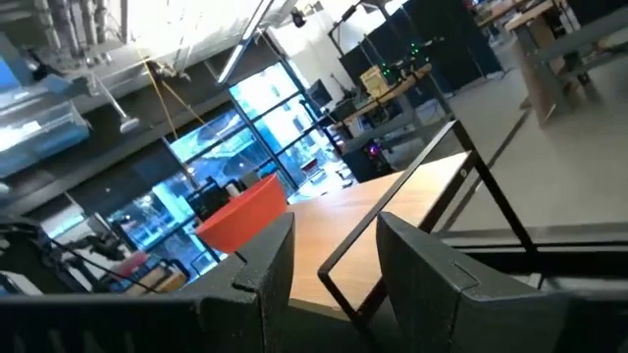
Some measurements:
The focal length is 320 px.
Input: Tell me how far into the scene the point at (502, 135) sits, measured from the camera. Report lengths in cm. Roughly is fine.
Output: 291 cm
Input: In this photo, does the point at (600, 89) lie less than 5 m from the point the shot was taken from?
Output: yes
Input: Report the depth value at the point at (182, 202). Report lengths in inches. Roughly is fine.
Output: 184 in
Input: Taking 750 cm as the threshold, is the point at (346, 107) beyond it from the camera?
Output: no
